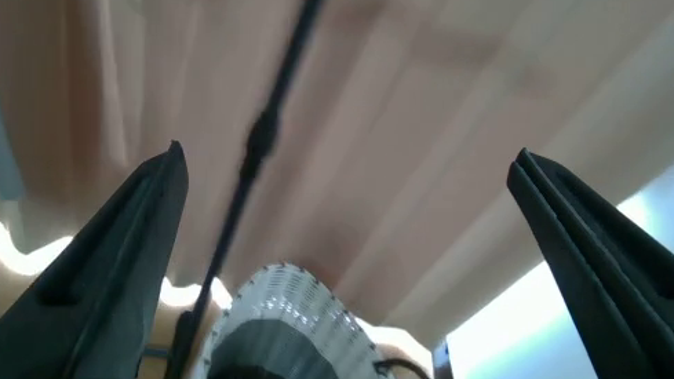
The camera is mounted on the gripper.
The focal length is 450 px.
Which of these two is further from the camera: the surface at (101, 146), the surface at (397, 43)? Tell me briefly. The surface at (101, 146), I'd say.
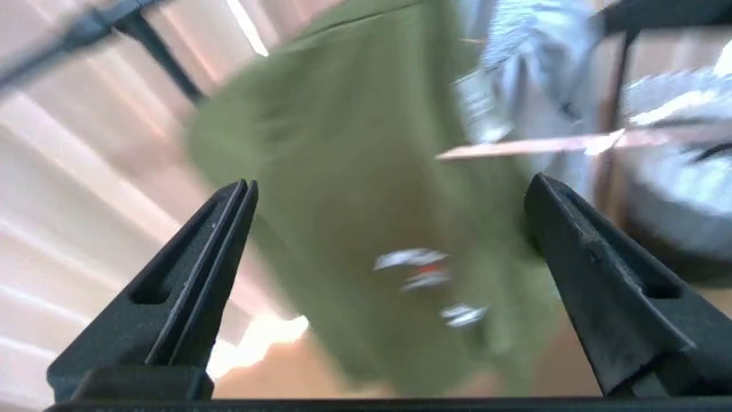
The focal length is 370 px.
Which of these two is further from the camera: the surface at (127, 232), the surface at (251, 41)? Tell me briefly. The surface at (127, 232), I'd say.
